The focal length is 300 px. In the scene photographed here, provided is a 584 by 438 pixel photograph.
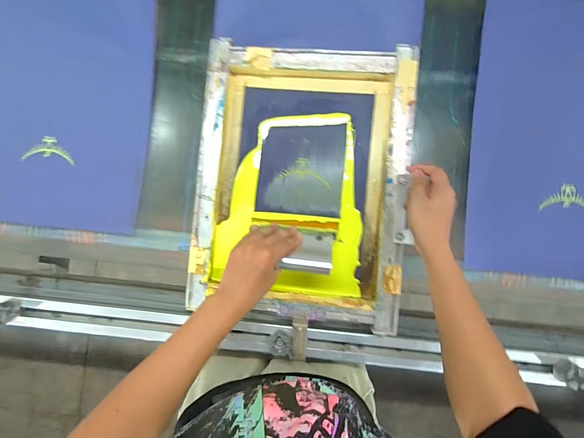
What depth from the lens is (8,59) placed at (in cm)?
60.6

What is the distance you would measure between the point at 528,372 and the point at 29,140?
112.8 cm

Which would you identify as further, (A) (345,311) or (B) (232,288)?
(A) (345,311)

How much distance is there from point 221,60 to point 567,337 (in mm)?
819

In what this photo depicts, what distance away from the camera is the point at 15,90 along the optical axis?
62.8 cm

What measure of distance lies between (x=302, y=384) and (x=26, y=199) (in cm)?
75.4

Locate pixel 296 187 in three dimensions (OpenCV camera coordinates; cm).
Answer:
(0.9, -6.0, 56.3)

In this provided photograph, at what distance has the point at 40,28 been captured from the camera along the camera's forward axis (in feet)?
2.06

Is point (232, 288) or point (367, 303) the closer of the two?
point (232, 288)

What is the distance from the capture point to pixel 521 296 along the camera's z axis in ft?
1.88

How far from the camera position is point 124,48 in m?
0.72

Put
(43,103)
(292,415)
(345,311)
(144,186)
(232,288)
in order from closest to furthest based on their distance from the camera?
(292,415), (232,288), (345,311), (144,186), (43,103)

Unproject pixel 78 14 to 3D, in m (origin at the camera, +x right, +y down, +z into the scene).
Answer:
(-0.463, -0.443, 0.653)

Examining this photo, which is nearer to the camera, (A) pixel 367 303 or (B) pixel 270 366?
(A) pixel 367 303

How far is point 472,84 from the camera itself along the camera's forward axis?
57.3cm

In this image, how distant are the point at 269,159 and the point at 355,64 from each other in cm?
22.9

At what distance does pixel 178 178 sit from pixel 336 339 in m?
0.43

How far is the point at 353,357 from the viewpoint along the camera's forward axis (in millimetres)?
544

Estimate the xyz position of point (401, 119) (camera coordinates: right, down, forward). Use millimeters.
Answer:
(192, -175, 528)

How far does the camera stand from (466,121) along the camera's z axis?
573 millimetres

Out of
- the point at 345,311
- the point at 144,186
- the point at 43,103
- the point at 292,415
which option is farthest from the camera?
the point at 43,103

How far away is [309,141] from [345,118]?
0.08m

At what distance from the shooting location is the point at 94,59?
70.5cm
